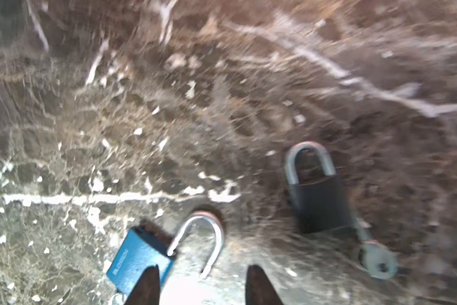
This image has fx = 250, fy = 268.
[request] In the frame, is the black padlock near (318, 199) to the right or to the left of the blue padlock near (138, 258)?
[reply] right
[request] To bring the blue padlock near (138, 258) to the key near (379, 262), is the motion to the right or to the left in the image?
[reply] right
[request] Looking at the frame, which way is the black padlock near (318, 199) from the key near (379, 262), up or down?
[reply] up
[request] If the robot picked up the black padlock near (318, 199) and carried it over to the blue padlock near (138, 258), would it move up or down in the image?
[reply] down
